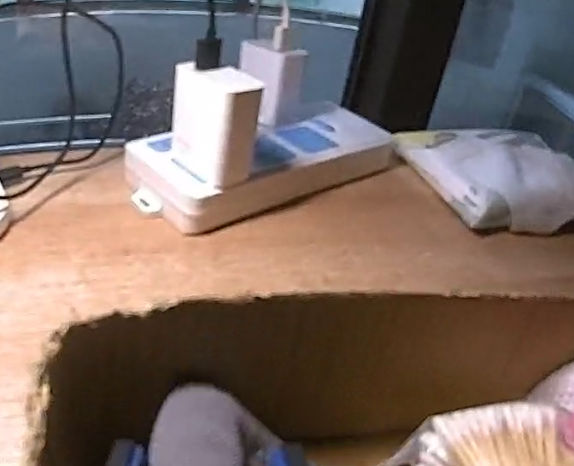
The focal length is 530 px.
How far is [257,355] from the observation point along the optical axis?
0.161m

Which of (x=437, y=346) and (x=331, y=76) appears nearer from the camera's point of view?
(x=437, y=346)

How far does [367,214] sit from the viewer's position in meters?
0.344

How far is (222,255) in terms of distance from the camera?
279mm

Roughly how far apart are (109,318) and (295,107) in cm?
25.9

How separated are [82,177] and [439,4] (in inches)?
14.06

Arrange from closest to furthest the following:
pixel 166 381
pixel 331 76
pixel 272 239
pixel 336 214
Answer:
1. pixel 166 381
2. pixel 272 239
3. pixel 336 214
4. pixel 331 76

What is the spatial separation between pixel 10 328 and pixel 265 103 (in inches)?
8.84

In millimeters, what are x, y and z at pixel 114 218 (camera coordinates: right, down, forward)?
(-96, -10, 286)

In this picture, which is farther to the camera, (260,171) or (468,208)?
(468,208)

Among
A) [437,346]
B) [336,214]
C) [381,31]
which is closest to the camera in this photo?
[437,346]

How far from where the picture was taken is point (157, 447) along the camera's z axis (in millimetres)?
110

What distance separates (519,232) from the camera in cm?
37.3

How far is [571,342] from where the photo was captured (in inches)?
8.15

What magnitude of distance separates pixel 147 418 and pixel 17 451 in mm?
54

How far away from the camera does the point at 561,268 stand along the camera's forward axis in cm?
35.0

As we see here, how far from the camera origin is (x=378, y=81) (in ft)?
1.646

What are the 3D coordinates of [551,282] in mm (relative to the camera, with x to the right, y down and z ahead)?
(185, 26, 332)

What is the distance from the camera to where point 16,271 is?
0.235m

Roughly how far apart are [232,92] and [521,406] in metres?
0.190

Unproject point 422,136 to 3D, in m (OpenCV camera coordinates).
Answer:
(0.111, -0.080, 0.415)

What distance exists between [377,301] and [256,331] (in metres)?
0.040

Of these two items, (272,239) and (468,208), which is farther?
(468,208)
